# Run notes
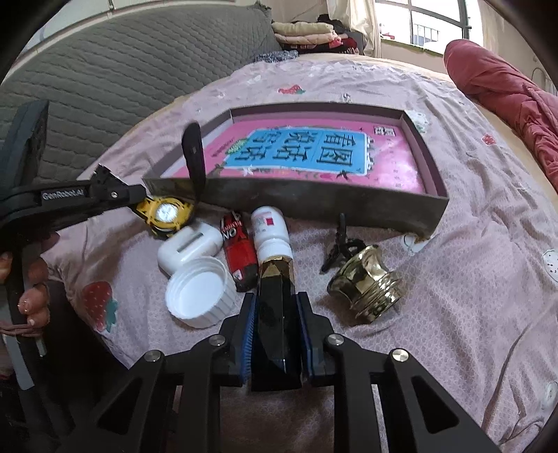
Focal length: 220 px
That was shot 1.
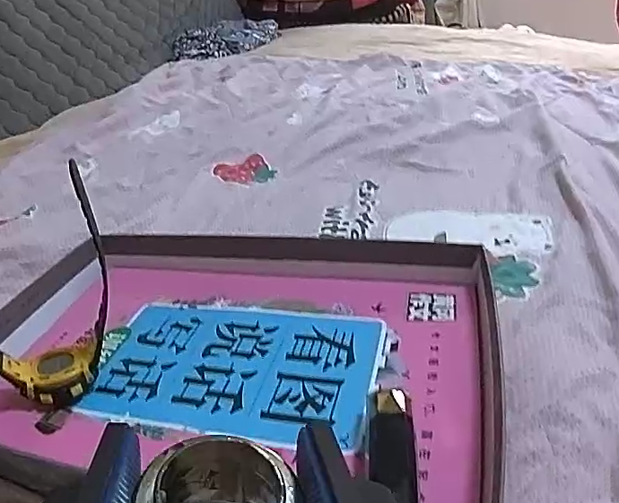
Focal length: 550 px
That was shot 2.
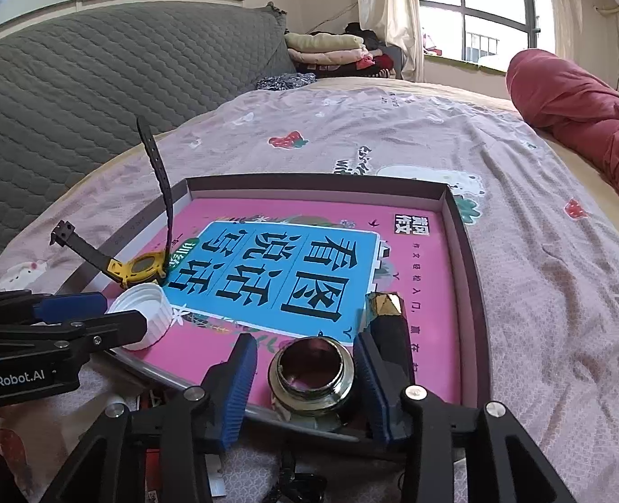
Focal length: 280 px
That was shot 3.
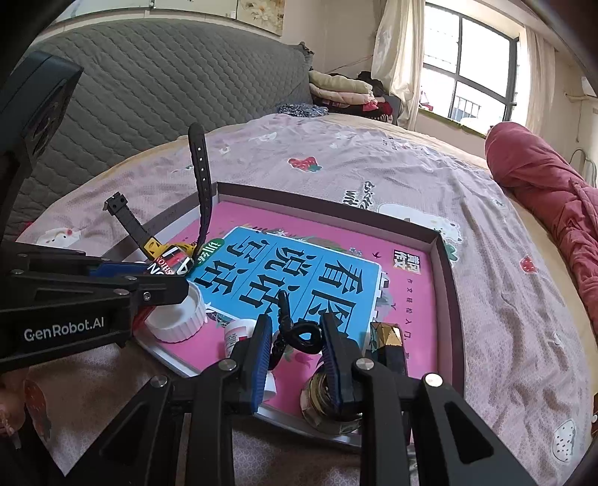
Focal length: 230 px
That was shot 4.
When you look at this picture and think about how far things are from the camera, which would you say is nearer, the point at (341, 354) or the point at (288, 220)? the point at (341, 354)
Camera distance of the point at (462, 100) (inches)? 77 inches
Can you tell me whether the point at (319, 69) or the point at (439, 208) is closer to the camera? the point at (439, 208)
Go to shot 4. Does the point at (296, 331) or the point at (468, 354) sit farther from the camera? the point at (468, 354)
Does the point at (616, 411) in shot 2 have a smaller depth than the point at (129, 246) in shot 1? no
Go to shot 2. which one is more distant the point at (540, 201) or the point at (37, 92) the point at (37, 92)
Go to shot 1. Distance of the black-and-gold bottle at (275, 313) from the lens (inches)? 4 inches
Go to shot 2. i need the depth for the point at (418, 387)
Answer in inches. 11 inches
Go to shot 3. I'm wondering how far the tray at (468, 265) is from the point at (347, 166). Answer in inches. 10 inches
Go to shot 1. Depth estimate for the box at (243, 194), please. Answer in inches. 7 inches
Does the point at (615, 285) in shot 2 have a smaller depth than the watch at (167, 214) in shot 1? no
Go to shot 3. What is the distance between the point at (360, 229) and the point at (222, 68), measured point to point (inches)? 45 inches
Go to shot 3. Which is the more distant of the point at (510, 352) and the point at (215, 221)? the point at (215, 221)
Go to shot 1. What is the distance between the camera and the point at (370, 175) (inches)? 7 inches
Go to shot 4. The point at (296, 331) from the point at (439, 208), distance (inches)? 15 inches
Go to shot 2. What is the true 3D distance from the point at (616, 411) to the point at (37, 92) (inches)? 42 inches
